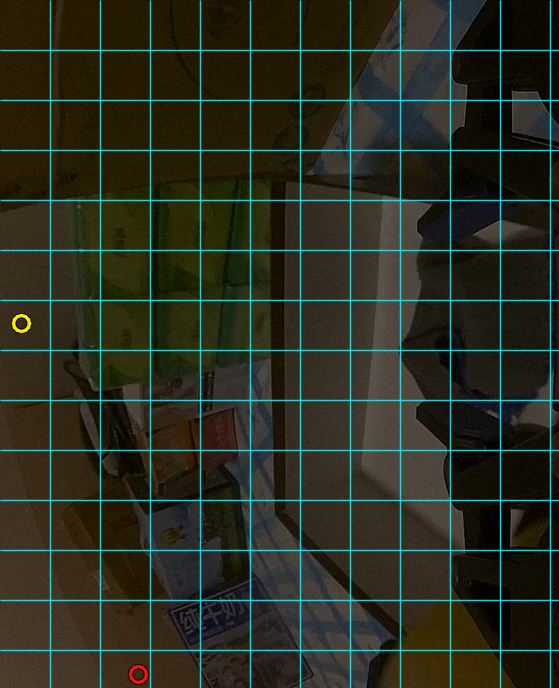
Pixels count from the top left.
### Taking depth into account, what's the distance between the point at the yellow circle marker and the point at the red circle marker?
128.7 centimetres

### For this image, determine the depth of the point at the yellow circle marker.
129.8 centimetres

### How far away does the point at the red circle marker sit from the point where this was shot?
131.6 centimetres

